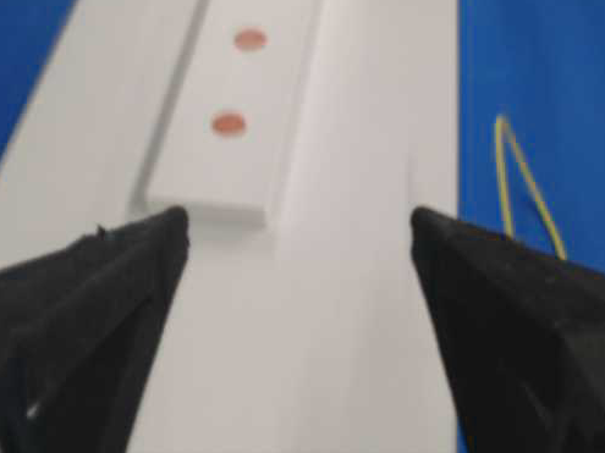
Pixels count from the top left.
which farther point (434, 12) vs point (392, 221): Point (434, 12)
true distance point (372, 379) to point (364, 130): 12.9 centimeters
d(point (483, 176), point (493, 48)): 9.3 centimeters
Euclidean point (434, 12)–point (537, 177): 11.6 centimeters
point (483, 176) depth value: 36.9 centimeters
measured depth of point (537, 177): 37.0 centimeters
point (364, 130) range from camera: 37.2 centimeters
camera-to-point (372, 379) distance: 29.6 centimeters
